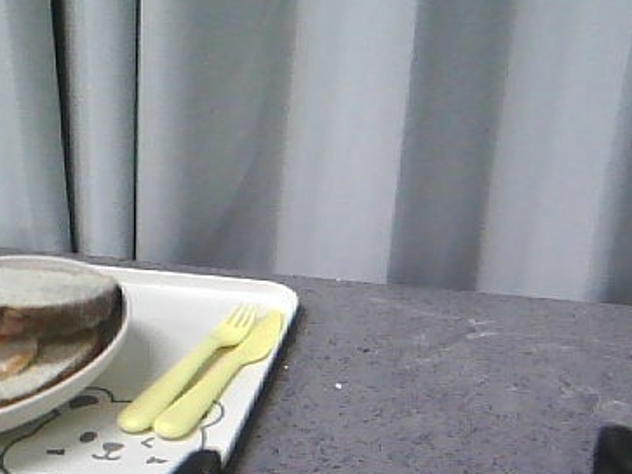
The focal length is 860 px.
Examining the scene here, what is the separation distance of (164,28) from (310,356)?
0.914ft

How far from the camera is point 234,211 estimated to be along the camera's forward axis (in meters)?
0.778

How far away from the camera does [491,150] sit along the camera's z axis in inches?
28.06

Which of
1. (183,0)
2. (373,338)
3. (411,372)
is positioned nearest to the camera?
(411,372)

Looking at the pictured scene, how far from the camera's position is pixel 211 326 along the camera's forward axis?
641 millimetres

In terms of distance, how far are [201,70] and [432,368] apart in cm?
30.4

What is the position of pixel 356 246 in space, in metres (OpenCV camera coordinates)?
(0.035, 0.008, 0.747)

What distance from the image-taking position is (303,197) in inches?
30.00

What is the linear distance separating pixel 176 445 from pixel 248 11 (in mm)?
363

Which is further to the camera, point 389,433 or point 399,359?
point 399,359

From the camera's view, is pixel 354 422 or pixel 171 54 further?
pixel 171 54

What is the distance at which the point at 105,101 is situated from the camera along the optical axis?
0.713m

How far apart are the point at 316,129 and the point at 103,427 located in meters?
0.321

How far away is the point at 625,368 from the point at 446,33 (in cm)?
28.8

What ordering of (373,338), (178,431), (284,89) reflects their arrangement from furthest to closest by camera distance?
(284,89) → (373,338) → (178,431)

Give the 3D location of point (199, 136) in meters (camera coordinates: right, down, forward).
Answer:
(-0.096, -0.083, 0.729)

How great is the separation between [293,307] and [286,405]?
0.120 metres

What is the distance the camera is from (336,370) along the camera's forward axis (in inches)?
23.29

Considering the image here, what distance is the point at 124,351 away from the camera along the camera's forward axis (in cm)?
60.8

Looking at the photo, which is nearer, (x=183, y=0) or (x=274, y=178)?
(x=183, y=0)

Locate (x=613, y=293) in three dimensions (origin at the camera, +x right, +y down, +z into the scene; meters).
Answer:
(0.256, 0.048, 0.716)

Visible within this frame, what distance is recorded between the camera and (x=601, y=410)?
0.545 meters

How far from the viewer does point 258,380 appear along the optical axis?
0.562 m
